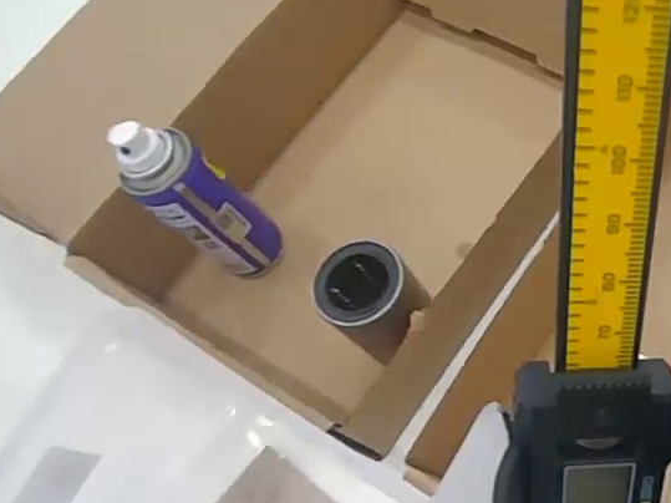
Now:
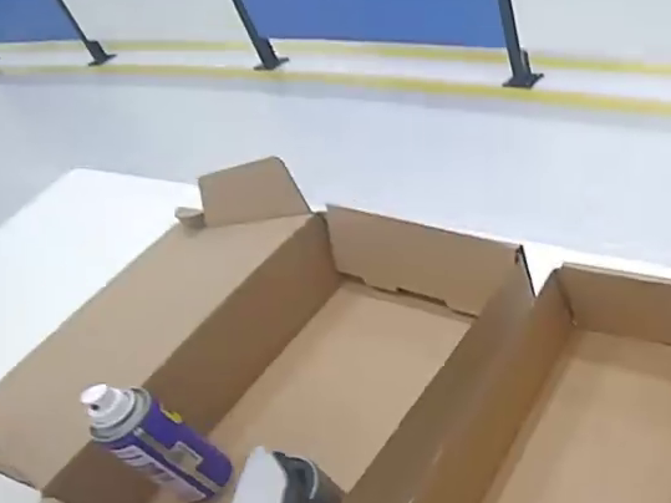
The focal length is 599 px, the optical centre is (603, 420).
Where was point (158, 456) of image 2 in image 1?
[203, 218]
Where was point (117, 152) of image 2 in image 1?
out of view
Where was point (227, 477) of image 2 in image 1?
[277, 250]
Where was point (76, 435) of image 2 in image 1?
[96, 179]
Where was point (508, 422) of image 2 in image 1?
hidden
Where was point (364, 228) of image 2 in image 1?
out of view
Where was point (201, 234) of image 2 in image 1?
out of view
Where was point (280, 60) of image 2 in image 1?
out of view
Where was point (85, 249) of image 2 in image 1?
out of view
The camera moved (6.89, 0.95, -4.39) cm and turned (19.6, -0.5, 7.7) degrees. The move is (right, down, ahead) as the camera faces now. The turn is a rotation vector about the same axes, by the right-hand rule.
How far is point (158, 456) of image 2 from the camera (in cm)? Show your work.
In image 1: (203, 218)
Lens distortion: too large to triangulate
Estimated depth ≈ 39.0 cm
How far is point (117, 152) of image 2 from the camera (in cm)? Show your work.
In image 1: out of view, so can't triangulate
Estimated depth ≈ 263.4 cm
